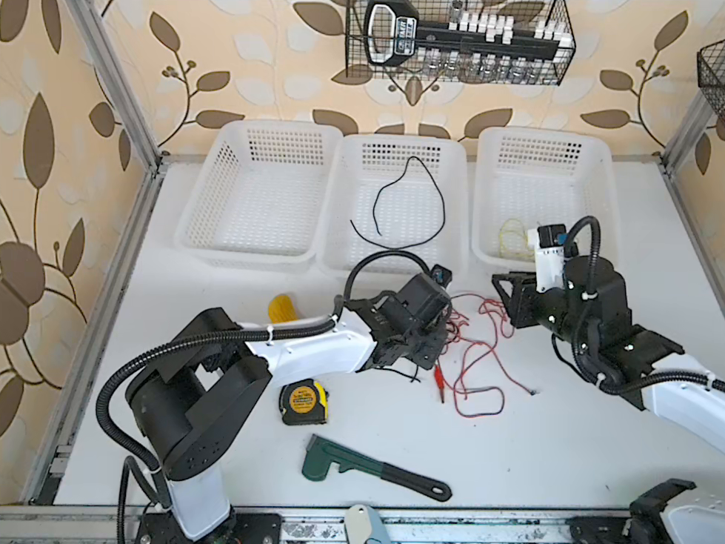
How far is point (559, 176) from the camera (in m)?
1.166
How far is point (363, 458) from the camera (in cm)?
82.0
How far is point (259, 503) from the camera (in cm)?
79.3
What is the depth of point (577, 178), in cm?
115.9
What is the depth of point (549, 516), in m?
0.781
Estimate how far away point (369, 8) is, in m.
0.821
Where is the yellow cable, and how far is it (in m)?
(500, 230), 1.080 m
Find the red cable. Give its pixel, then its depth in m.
(492, 346), 0.938 m
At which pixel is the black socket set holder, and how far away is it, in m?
(395, 37), 0.861 m
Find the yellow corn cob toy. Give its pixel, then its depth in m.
(281, 307), 0.947 m
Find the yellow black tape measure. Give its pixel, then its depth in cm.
(302, 401), 85.4 cm
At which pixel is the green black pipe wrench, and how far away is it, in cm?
(320, 453), 81.9 cm
